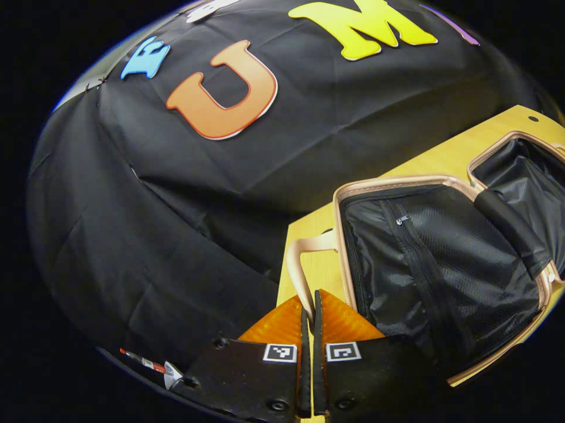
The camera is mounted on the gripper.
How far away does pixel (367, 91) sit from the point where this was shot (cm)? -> Its depth is about 32.2 centimetres.
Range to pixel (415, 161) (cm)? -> 38.9 centimetres.
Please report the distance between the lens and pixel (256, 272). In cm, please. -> Roughly 61.9 centimetres.
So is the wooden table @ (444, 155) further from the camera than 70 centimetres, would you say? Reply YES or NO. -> NO.
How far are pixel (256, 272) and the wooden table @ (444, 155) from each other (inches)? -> Close to 27.8 inches.
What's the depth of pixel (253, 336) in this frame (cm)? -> That's 7.9 centimetres.
